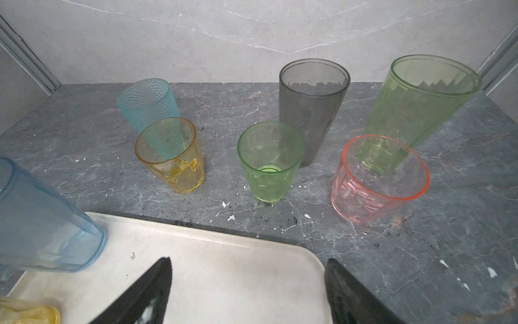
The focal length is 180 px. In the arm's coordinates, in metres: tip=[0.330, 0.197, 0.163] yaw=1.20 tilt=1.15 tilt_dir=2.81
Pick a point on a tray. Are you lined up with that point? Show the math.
Tray: at (241, 279)
Where the gripper would land, going straight down: (256, 295)
Offset right in the picture ≈ -0.018 m
Offset up in the picture ≈ 0.016 m
Picture right, in the arm's axes = (cos(yaw), sin(yaw)) = (cos(1.20), sin(1.20)) = (0.362, 0.932)
Picture up, in the arm's axes = (-sin(yaw), cos(yaw)) = (-0.932, 0.362)
Move = offset right * picture right + offset up * picture up = -0.018 * (0.362, 0.932) + 0.016 * (-0.932, 0.362) = (-0.021, -0.011) m
Goal = tip + move = (0.330, 0.197) + (-0.021, -0.011) = (0.309, 0.186) m
Length of the move = sqrt((-0.021)^2 + (-0.011)^2) = 0.024 m
Lined up (within 0.02 m)? 0.024 >= 0.02, so no
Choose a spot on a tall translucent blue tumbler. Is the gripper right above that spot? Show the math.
Tall translucent blue tumbler: at (51, 238)
Where the gripper would land, going straight down: (256, 295)
Offset right in the picture ≈ -0.210 m
Offset up in the picture ≈ 0.044 m
Picture right, in the arm's axes = (cos(yaw), sin(yaw)) = (cos(1.20), sin(1.20)) = (0.362, 0.932)
Picture up, in the arm's axes = (-sin(yaw), cos(yaw)) = (-0.932, 0.362)
Move = offset right * picture right + offset up * picture up = -0.210 * (0.362, 0.932) + 0.044 * (-0.932, 0.362) = (-0.117, -0.180) m
Goal = tip + move = (0.330, 0.197) + (-0.117, -0.180) = (0.213, 0.017) m
Length of the move = sqrt((-0.117)^2 + (-0.180)^2) = 0.215 m
Lined up (within 0.02 m)? 0.215 >= 0.02, so no
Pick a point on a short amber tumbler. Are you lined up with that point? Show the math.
Short amber tumbler: at (168, 150)
Where the gripper would land, going straight down: (256, 295)
Offset right in the picture ≈ -0.137 m
Offset up in the picture ≈ 0.185 m
Picture right, in the arm's axes = (cos(yaw), sin(yaw)) = (cos(1.20), sin(1.20)) = (0.362, 0.932)
Picture up, in the arm's axes = (-sin(yaw), cos(yaw)) = (-0.932, 0.362)
Move = offset right * picture right + offset up * picture up = -0.137 * (0.362, 0.932) + 0.185 * (-0.932, 0.362) = (-0.222, -0.061) m
Goal = tip + move = (0.330, 0.197) + (-0.222, -0.061) = (0.108, 0.136) m
Length of the move = sqrt((-0.222)^2 + (-0.061)^2) = 0.230 m
Lined up (within 0.02 m)? 0.230 >= 0.02, so no
